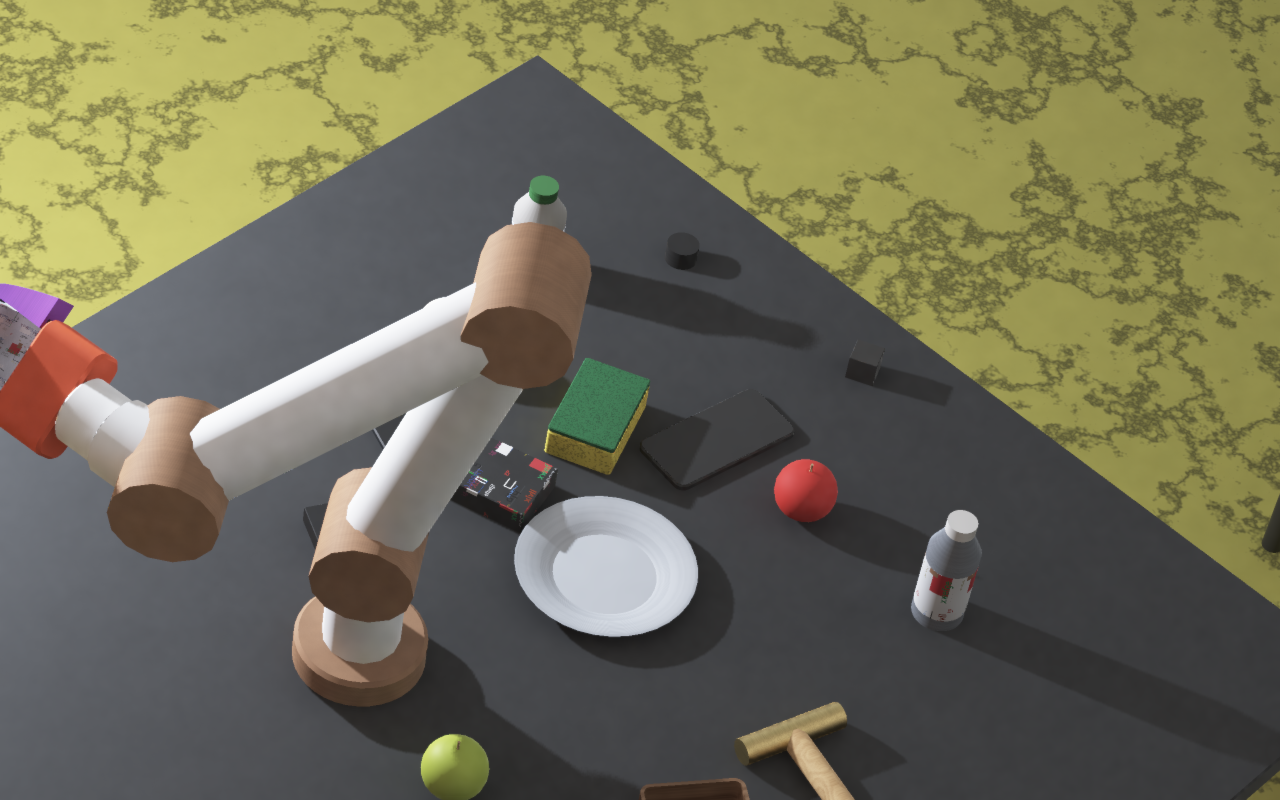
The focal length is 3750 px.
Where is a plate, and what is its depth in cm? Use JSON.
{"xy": [606, 566], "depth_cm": 368.3}
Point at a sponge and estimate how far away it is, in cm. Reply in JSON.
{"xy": [597, 416], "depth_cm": 377.2}
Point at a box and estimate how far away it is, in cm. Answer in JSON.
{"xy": [506, 485], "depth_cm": 370.7}
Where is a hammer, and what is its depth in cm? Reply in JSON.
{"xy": [800, 747], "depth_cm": 353.2}
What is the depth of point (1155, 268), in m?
5.277
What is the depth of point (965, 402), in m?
3.909
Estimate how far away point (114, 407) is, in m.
3.234
